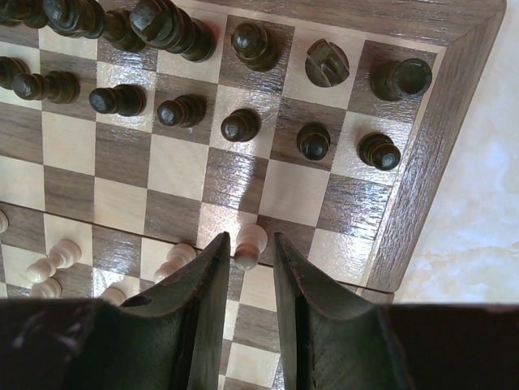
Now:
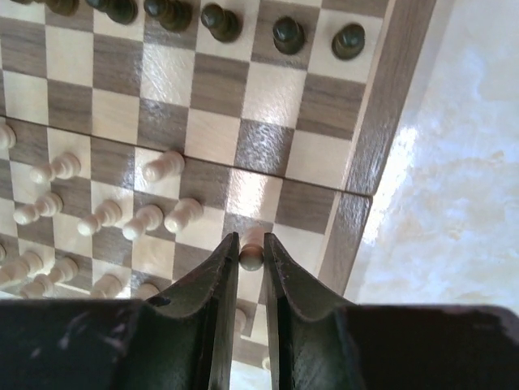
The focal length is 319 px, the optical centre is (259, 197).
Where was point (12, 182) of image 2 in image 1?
[4, 265]
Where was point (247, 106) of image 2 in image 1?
[265, 202]
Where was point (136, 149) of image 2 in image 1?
[143, 240]
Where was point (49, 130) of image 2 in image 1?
[45, 216]
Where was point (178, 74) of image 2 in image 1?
[189, 167]
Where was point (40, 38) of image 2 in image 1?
[36, 124]
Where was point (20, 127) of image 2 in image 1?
[13, 212]
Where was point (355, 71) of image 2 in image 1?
[381, 174]
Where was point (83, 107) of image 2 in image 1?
[83, 195]
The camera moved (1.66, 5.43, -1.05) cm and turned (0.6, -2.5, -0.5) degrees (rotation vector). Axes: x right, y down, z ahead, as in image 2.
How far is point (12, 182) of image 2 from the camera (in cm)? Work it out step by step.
Match in image 1: (4, 265)
Lens distortion: small
Without the rotation = (4, 265) rotated by (-0.6, 2.5, 0.5) degrees = (25, 264)
Disparity in y = 264 - 182 = 82 px
Pixels from centre = 264 - 197 = 67 px
Depth = (focal length × move down - pixels from centre × move ahead) / disparity = (319 × 5.43 - 67 × (-1.05)) / 82 = (1732.17 - (-70.35)) / 82 = 1802.52 / 82 = 22.0 cm
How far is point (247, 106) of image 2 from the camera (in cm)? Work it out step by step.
Match in image 1: (265, 202)
Lens distortion: small
Without the rotation = (265, 202) rotated by (-0.6, 2.5, 0.5) degrees = (279, 205)
Disparity in y = 205 - 106 = 99 px
Pixels from centre = 205 - 197 = 8 px
Depth = (focal length × move down - pixels from centre × move ahead) / disparity = (319 × 5.43 - 8 × (-1.05)) / 99 = (1732.17 - (-8.4)) / 99 = 1740.57 / 99 = 17.6 cm
